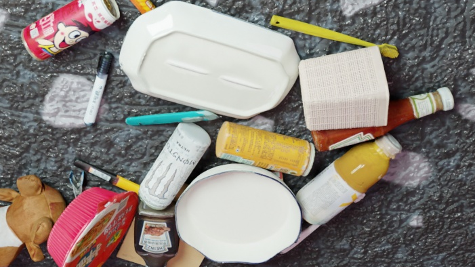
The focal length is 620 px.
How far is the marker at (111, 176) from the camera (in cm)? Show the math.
Edge pixels: (74, 161), (139, 190)
Physical span across the line of sight ~ 11.9 cm
Span in the image = sqrt((139 - 74)**2 + (190 - 161)**2) = 71 px
Depth = focal length * physical span / span in the image = 620 * 11.9 / 71 = 103.9 cm
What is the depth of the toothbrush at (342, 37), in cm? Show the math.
Edge pixels: (271, 19), (399, 53)
Physical span across the line of sight ~ 18.7 cm
Span in the image = sqrt((399 - 271)**2 + (53 - 19)**2) = 132 px
Depth = focal length * physical span / span in the image = 620 * 18.7 / 132 = 87.8 cm
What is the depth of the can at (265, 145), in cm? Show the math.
Edge pixels: (216, 138), (313, 162)
Physical span across the line of sight ~ 15.6 cm
Span in the image = sqrt((313 - 216)**2 + (162 - 138)**2) = 100 px
Depth = focal length * physical span / span in the image = 620 * 15.6 / 100 = 96.7 cm
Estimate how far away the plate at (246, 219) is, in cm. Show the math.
Edge pixels: (175, 212), (301, 212)
Physical span across the line of sight ~ 20.6 cm
Span in the image = 301 - 175 = 126 px
Depth = focal length * physical span / span in the image = 620 * 20.6 / 126 = 101.4 cm
